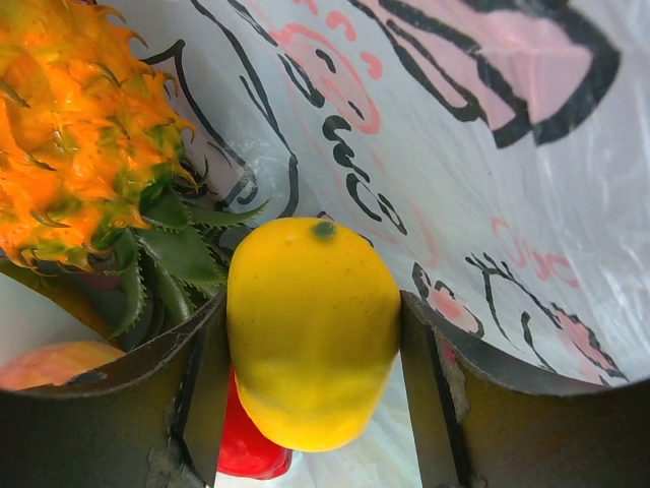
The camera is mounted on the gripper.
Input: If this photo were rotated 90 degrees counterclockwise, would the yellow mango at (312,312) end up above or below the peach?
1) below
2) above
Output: 2
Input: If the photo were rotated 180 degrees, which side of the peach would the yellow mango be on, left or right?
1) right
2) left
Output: 2
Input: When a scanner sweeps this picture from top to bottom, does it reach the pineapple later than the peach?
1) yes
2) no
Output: 2
